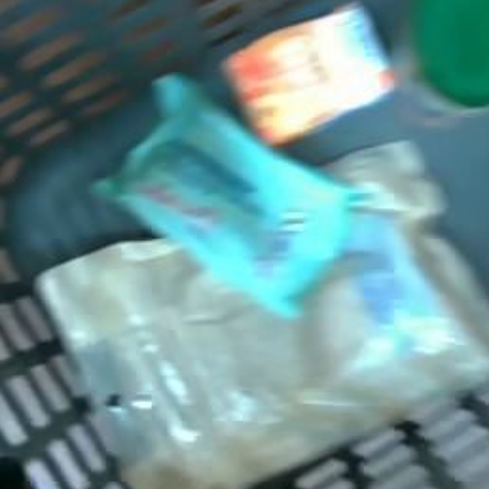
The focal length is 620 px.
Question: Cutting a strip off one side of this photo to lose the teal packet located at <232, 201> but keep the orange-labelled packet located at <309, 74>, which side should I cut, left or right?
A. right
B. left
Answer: B

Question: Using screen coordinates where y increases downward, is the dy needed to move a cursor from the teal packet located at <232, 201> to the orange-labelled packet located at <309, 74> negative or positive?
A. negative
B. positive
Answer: A

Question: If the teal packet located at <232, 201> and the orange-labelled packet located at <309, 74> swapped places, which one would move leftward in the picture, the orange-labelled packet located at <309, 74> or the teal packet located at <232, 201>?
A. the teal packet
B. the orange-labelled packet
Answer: B

